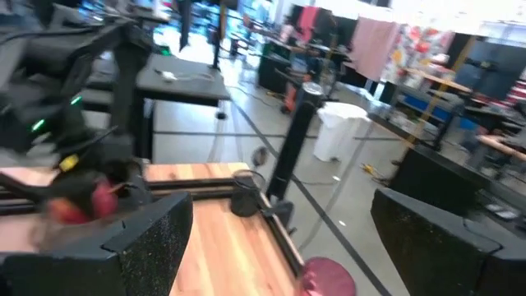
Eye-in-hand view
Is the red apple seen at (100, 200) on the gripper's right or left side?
left
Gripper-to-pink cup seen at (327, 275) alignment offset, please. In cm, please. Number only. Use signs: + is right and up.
(+9.9, -29.5)
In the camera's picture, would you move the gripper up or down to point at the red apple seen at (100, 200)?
down
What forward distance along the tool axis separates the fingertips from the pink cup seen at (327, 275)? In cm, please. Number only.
24.5
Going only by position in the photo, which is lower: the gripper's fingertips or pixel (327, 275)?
pixel (327, 275)
